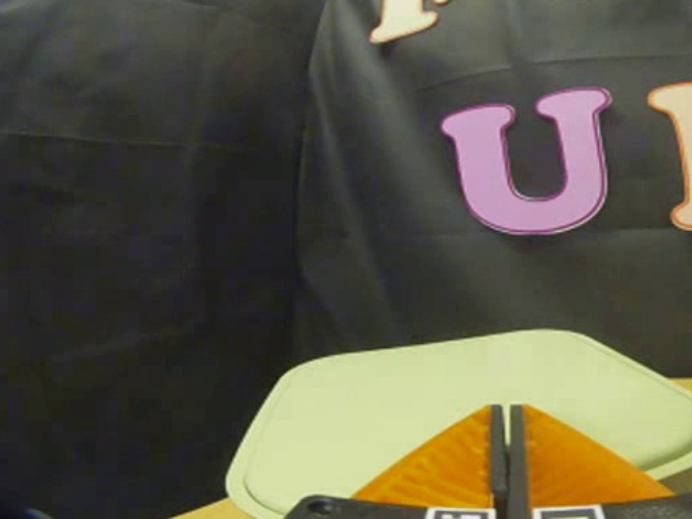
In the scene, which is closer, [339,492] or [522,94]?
[339,492]

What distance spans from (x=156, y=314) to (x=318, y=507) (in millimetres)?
657

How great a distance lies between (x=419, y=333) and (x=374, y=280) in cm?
16.5

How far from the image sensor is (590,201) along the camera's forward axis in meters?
0.595

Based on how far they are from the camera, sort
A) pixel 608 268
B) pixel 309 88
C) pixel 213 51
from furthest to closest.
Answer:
pixel 309 88 > pixel 213 51 > pixel 608 268

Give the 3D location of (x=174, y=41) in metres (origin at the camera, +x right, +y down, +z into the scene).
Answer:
(-0.367, -0.428, 0.667)

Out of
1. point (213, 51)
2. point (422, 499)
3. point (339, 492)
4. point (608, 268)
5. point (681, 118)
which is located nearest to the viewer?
point (422, 499)

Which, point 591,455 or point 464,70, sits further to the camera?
point 464,70

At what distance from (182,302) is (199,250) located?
0.104 m

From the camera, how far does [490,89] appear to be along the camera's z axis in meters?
0.680

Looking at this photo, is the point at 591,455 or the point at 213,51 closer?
the point at 591,455

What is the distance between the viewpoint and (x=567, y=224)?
63.8 centimetres

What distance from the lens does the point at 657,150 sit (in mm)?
500

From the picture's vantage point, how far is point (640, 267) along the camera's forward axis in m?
0.570

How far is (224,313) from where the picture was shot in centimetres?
76.5

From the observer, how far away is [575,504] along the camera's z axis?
0.242 feet

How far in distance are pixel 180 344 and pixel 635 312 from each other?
77.8cm

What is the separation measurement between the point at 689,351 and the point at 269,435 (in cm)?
70.3

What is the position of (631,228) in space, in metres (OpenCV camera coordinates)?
(0.445, -0.054, 0.567)

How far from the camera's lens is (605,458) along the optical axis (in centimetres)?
9.2

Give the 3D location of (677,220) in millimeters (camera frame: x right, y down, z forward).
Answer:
(494, -66, 505)

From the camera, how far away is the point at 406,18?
31.91 inches

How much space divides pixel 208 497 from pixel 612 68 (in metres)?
1.121
